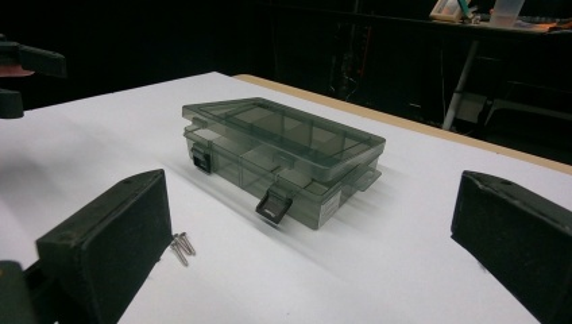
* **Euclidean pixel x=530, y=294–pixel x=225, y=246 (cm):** 21.3
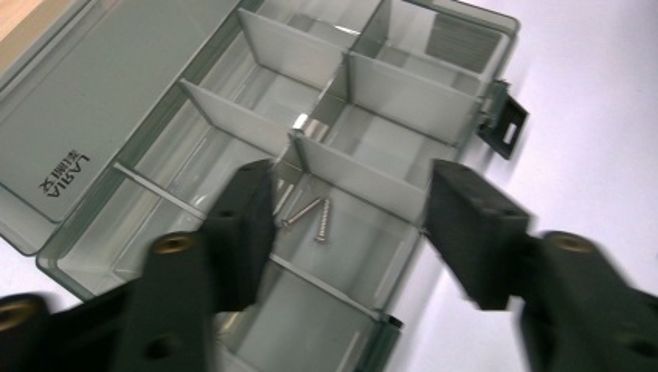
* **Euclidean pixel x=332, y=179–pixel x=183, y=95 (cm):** 8.3
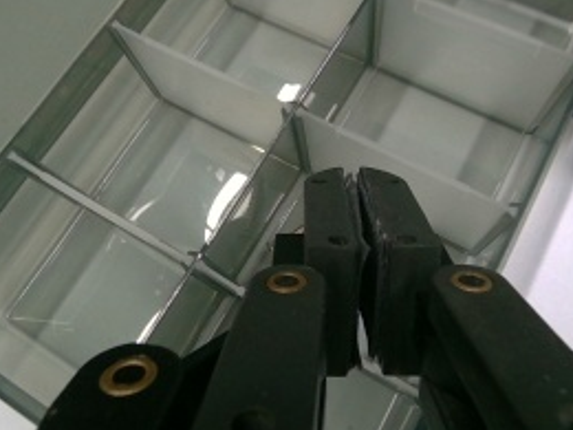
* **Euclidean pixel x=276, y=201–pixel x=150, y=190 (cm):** 4.7
